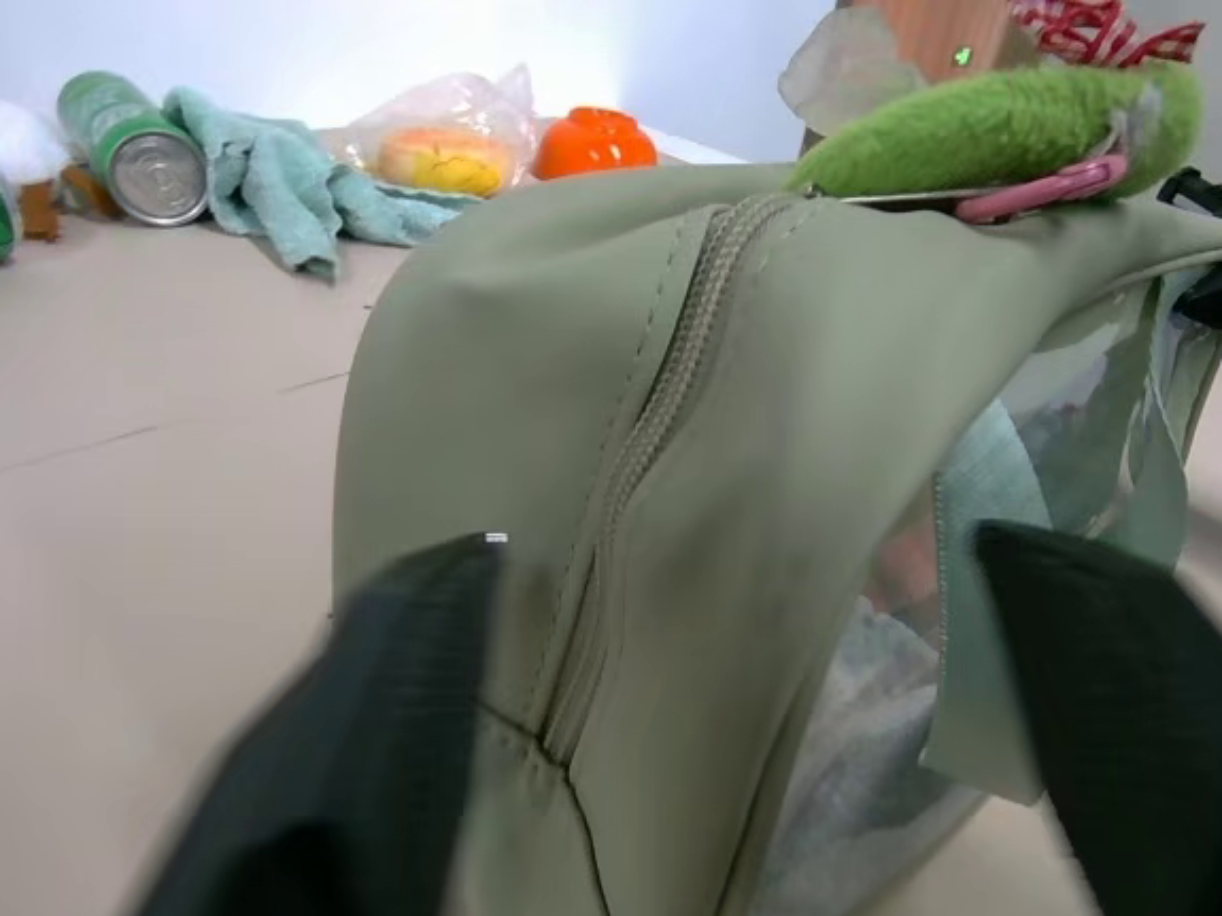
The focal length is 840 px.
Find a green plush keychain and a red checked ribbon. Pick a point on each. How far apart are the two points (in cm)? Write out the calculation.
Green plush keychain: pixel (999, 126), depth ≈ 11.9 cm
Red checked ribbon: pixel (1095, 32), depth ≈ 12.2 cm
Difference across the image ≈ 2.2 cm
Depth difference = 12.2 - 11.9 = 0.3 cm
Total distance = √(difference across the image² + depth difference²) = √(2.2² + 0.3²) = 2.2 cm
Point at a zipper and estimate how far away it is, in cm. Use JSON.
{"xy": [736, 228], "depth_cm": 11.2}
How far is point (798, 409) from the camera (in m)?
0.101
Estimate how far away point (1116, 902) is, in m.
0.075
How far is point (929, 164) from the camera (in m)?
0.122
